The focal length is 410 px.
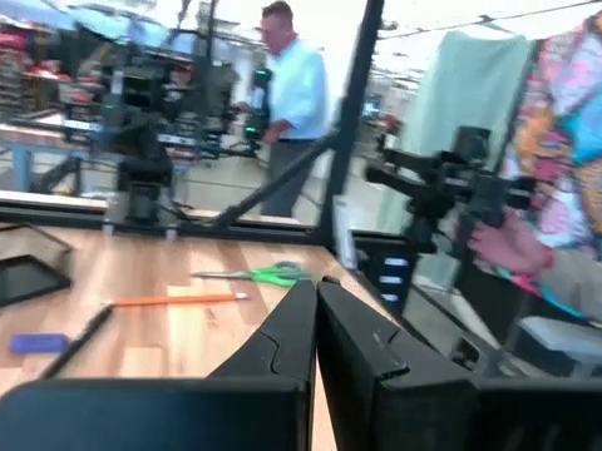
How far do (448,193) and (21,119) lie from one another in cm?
169.7

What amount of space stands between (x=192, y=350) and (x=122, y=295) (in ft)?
0.461

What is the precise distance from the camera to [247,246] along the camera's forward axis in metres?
0.746

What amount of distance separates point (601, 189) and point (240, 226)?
1805 mm

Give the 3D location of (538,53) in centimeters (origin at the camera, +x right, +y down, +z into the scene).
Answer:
(132.3, -96.2, 231.2)

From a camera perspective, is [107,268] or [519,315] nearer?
[107,268]

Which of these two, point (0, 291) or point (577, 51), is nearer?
point (0, 291)

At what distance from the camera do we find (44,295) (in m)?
0.464

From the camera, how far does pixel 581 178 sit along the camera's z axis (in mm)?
1922

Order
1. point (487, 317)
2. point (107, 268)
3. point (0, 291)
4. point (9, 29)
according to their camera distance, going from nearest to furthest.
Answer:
point (0, 291), point (107, 268), point (487, 317), point (9, 29)

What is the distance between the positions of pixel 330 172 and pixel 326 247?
0.152 m

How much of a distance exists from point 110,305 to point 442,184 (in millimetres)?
652

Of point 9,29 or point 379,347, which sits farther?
point 9,29

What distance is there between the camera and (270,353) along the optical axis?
0.215 feet

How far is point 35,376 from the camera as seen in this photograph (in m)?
0.341

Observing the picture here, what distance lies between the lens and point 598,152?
185.7 cm

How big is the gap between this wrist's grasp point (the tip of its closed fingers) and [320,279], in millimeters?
554

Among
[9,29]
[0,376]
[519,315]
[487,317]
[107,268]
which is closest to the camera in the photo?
[0,376]

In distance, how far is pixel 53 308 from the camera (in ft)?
1.445

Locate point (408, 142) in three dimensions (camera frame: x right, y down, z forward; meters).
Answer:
(0.793, -0.621, 3.065)

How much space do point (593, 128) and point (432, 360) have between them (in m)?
2.287

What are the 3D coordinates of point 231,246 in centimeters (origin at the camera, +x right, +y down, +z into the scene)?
(-12.7, 3.7, 73.0)

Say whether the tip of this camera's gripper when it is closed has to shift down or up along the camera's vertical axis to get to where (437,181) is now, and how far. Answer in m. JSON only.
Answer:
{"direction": "up", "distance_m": 0.111}

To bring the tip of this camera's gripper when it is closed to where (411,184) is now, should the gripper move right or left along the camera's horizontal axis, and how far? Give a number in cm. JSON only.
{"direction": "right", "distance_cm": 22.8}

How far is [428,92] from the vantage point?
2.941 m

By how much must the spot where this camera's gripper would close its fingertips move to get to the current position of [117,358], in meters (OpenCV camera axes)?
(-0.185, 0.110, 0.277)

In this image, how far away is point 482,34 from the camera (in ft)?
8.730
